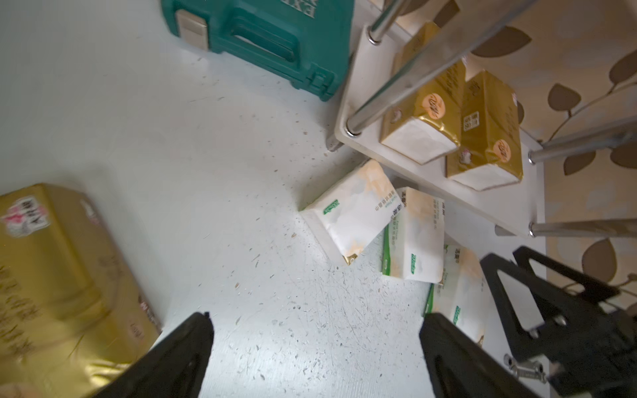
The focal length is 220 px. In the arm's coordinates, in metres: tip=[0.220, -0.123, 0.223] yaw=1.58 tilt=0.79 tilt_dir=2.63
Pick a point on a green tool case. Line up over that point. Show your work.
Green tool case: at (290, 36)
Where the gripper would land: (242, 272)
Error right in the image ≈ 0.039 m
Error up in the image ≈ 0.295 m
Image right, in the arm's axes = (cos(yaw), sin(yaw)) = (cos(1.58), sin(1.58)) = (-0.009, 1.000)
Image up, in the arm's axes = (-sin(yaw), cos(yaw)) = (-1.000, -0.009)
Move = error right · image right + error up · image up = 0.039 · (-0.009, 1.000) + 0.295 · (-1.000, -0.009) = (-0.295, 0.036) m
Target = tip + move = (0.220, -0.123) + (-0.295, 0.036) = (-0.075, -0.087) m
Length of the move = √((-0.295)² + 0.036²) = 0.297 m
Already lined up (within 0.02 m)? 0.297 ≥ 0.02, so no
